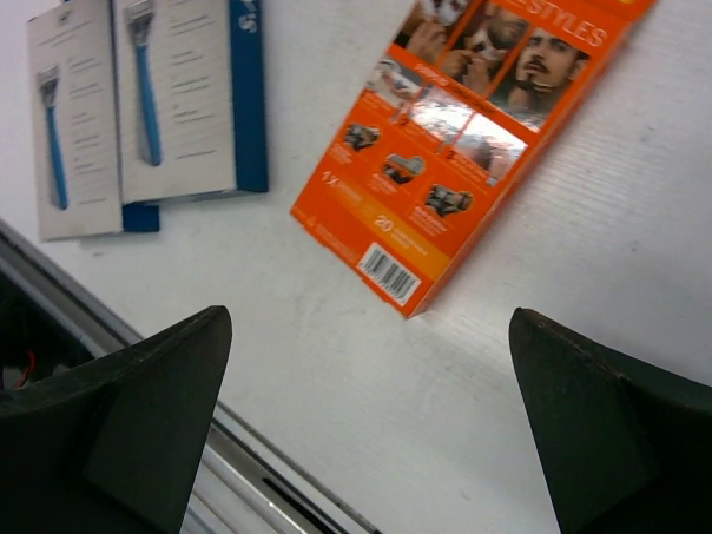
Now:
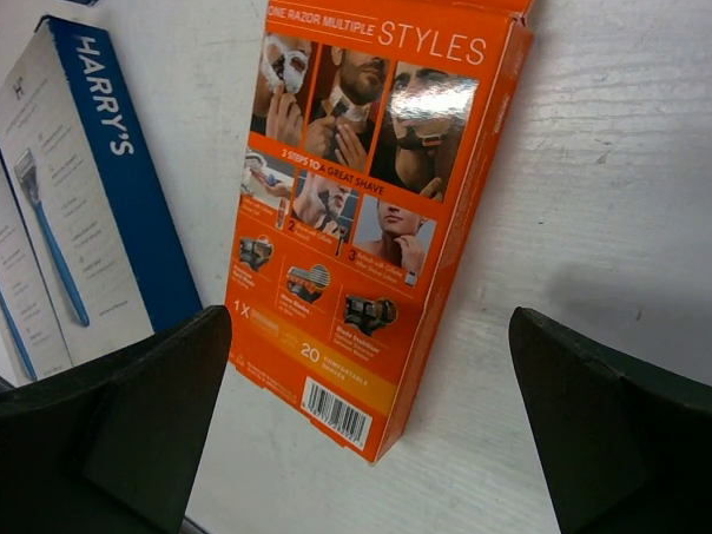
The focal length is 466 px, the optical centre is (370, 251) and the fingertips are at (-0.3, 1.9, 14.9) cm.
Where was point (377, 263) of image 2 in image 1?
[469, 165]
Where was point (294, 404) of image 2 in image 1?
[350, 264]
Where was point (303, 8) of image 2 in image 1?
out of view
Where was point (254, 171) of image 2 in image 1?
[385, 74]
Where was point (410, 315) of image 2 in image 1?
[481, 208]
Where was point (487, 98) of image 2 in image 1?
[590, 72]
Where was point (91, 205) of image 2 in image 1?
[207, 61]
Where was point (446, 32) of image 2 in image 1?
[579, 18]
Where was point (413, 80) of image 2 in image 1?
[543, 43]
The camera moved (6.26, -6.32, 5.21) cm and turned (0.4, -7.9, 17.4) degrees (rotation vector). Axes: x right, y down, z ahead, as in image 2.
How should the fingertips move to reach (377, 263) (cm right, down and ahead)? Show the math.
Match in image 1: (469, 165)
Lens distortion: small
Corrected for the turn = (469, 165) rotated by (-0.4, 7.9, -17.4) degrees = (506, 129)
Shift in y = 129 - 263 = -134 px
Pixels from centre = 129 - 251 = -122 px
Depth = (focal length * move down - pixels from centre * move ahead) / shift = (466 * (-6.32) - (-122) * 5.21) / (-134) = (-2945.12 - (-635.62)) / (-134) = -2309.5 / (-134) = 17.2 cm
Right of the camera = (x - centre x) * depth / focal length = (377 - 370) * 17.2 / 466 = 0.3 cm
Down from the camera = (y - centre y) * depth / focal length = (263 - 251) * 17.2 / 466 = 0.4 cm
Offset = (right, down, depth) - fingertips = (0.3, 0.4, 17.2) - (-0.3, 1.9, 14.9) = (0.6, -1.5, 2.3) cm
Between the fingers? no
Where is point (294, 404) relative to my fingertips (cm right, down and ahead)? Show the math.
Match in image 1: (350, 264)
Lens distortion: small
Corrected for the turn = (350, 264) rotated by (-0.4, 7.9, -17.4) degrees = (419, 263)
Shift in y = 263 - 404 = -141 px
Pixels from centre = 263 - 251 = 12 px
Depth = (focal length * move down - pixels from centre * move ahead) / shift = (466 * (-6.32) - 12 * 5.21) / (-141) = (-2945.12 - 62.52) / (-141) = -3007.64 / (-141) = 21.3 cm
Right of the camera = (x - centre x) * depth / focal length = (294 - 370) * 21.3 / 466 = -3.5 cm
Down from the camera = (y - centre y) * depth / focal length = (404 - 251) * 21.3 / 466 = 7.0 cm
Offset = (right, down, depth) - fingertips = (-3.5, 7.0, 21.3) - (-0.3, 1.9, 14.9) = (-3.2, 5.1, 6.4) cm
Between the fingers? no
